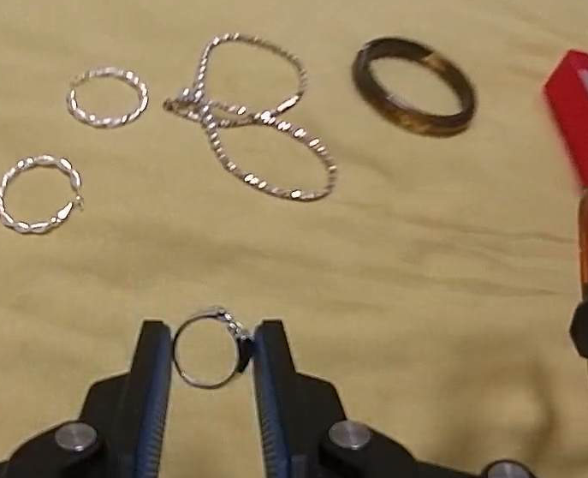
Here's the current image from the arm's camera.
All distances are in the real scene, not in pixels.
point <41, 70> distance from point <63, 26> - 4 cm.
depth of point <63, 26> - 26 cm.
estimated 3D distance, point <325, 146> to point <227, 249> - 8 cm.
